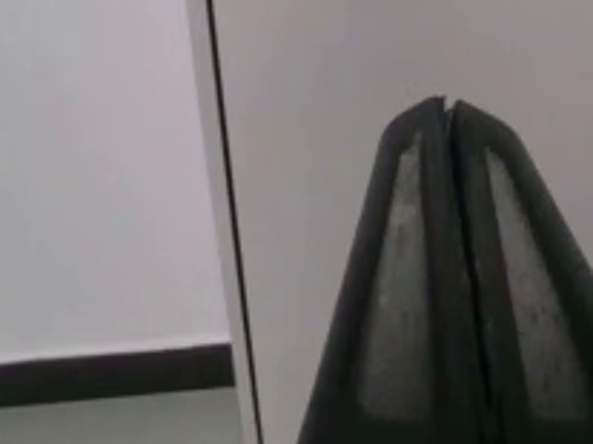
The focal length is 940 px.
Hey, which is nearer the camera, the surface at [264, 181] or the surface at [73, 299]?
the surface at [264, 181]

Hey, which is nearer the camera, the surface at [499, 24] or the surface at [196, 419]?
the surface at [499, 24]

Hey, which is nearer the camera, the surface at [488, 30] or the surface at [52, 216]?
the surface at [488, 30]

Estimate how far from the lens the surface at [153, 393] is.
41.5 inches

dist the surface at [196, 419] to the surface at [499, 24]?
27.4 inches

